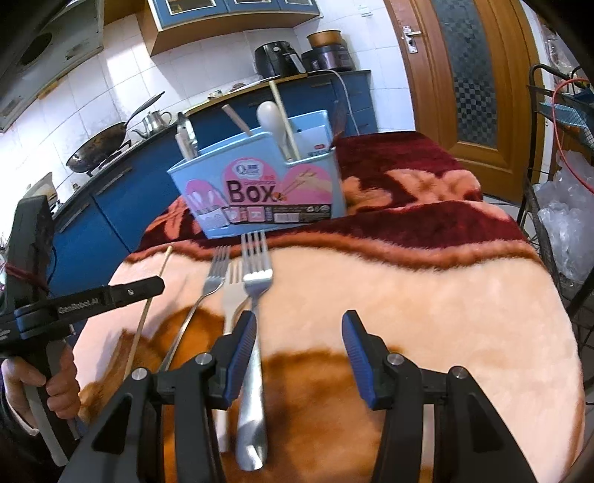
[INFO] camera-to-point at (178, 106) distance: 0.931 m
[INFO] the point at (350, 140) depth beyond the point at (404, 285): 0.278 m
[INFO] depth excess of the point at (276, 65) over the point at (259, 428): 0.802 m
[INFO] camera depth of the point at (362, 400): 0.104 m
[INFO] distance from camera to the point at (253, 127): 0.812 m
